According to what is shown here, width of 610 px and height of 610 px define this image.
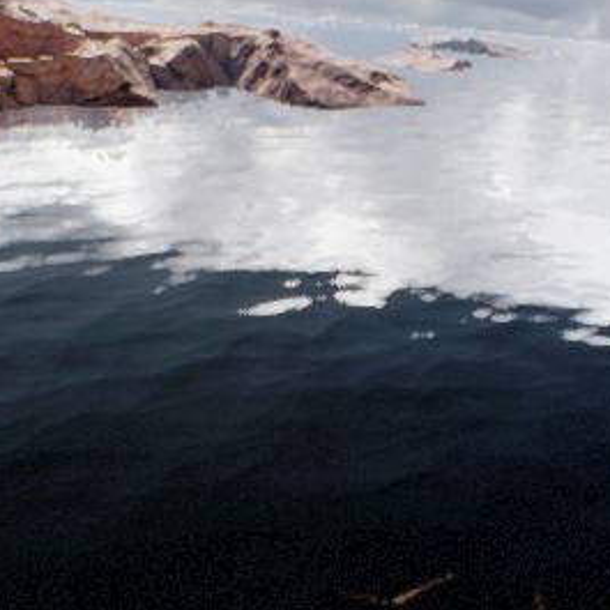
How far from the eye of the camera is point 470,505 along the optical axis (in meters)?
30.5

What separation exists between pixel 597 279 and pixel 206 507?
39.8 meters

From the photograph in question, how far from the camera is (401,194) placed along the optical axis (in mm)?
81150

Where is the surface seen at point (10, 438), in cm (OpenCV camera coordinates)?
(-1334, 629, 3594)

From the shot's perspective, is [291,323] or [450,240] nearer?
[291,323]

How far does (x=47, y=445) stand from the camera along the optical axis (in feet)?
116

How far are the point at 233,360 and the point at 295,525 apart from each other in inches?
613

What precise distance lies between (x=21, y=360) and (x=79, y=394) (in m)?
5.62

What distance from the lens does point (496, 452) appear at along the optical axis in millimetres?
34377

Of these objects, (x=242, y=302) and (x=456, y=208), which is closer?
(x=242, y=302)

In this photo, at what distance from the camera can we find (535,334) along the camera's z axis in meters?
47.3

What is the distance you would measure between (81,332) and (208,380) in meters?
10.1

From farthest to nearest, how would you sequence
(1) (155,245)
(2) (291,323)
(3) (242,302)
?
(1) (155,245), (3) (242,302), (2) (291,323)

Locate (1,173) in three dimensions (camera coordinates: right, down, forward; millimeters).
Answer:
(-30266, -12865, 83006)

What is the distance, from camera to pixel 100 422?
37270mm

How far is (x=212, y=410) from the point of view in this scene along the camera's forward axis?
126 ft

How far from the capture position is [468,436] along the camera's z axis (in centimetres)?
3577

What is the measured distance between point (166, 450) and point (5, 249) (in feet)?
106

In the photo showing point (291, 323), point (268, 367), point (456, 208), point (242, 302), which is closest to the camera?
point (268, 367)

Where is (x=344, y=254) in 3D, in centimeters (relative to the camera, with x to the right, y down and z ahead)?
(339, -407, 6186)

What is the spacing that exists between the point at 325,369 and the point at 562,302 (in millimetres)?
20866

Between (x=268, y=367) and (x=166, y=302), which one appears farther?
(x=166, y=302)

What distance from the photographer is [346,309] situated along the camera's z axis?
50887 mm
